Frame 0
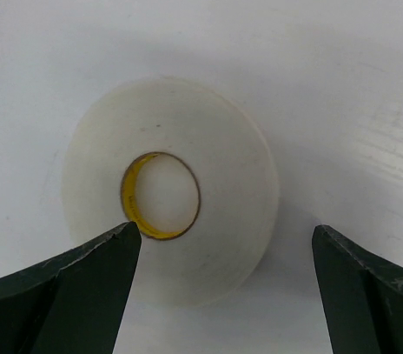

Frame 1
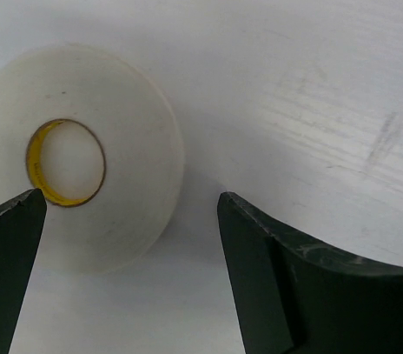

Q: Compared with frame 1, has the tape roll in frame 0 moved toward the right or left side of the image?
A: right
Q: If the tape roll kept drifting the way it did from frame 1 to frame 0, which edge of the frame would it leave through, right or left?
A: right
